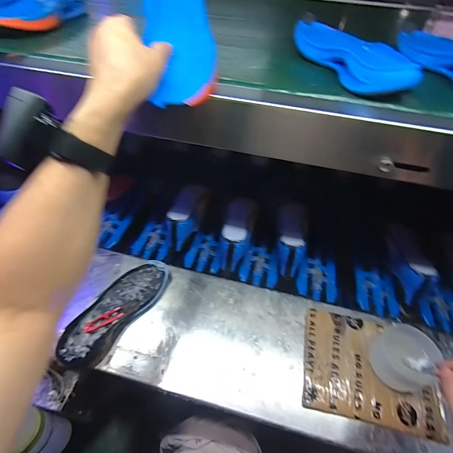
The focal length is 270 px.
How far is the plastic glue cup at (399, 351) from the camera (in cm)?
46.8
